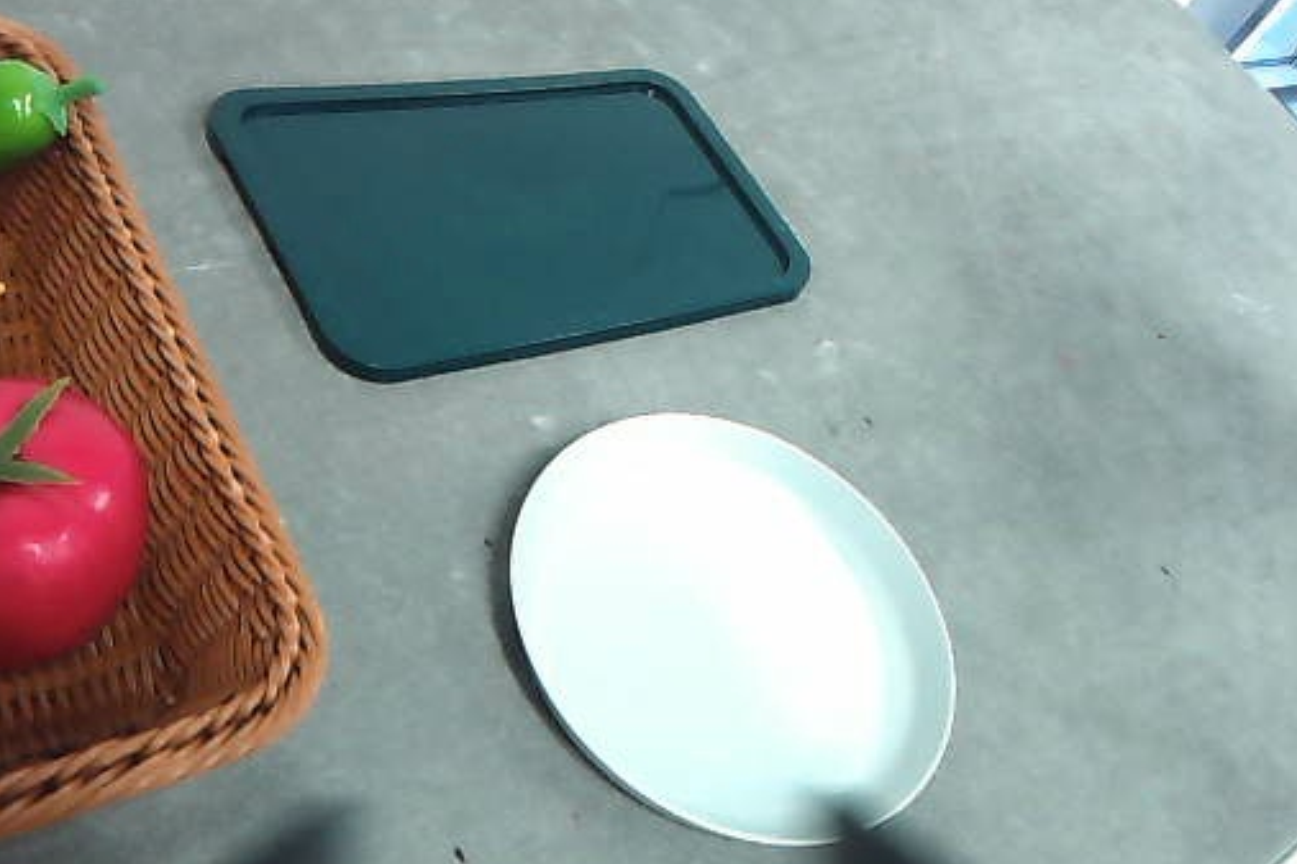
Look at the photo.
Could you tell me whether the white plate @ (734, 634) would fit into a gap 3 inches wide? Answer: No.
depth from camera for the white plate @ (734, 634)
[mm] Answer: Roughly 462 millimetres.
